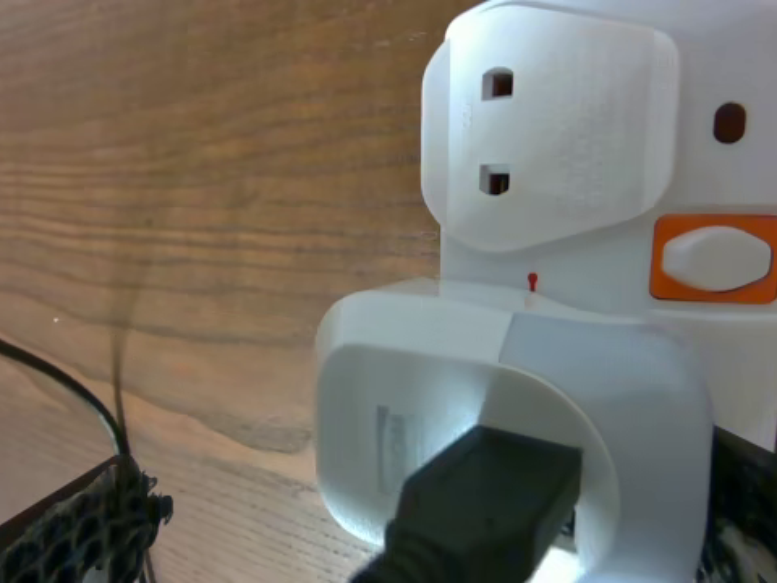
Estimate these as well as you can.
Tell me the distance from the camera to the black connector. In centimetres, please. 6 centimetres
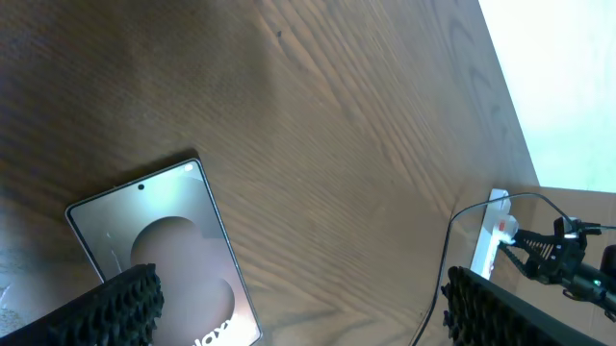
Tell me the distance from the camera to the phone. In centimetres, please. 19 centimetres
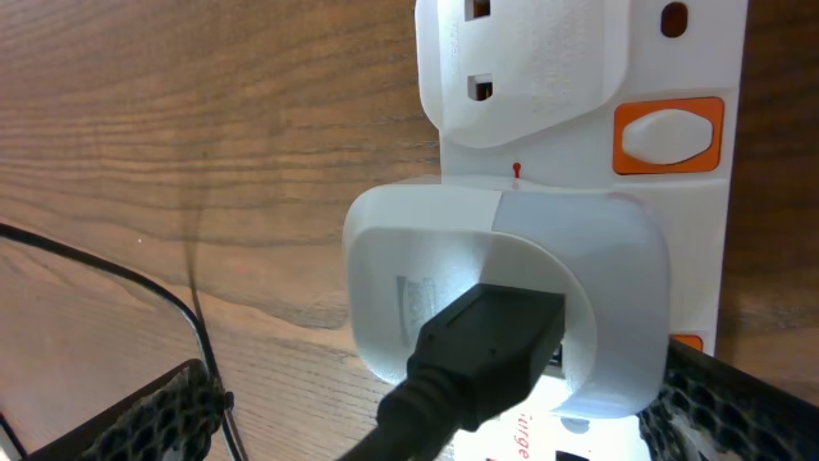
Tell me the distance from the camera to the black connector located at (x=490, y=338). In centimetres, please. 6 centimetres
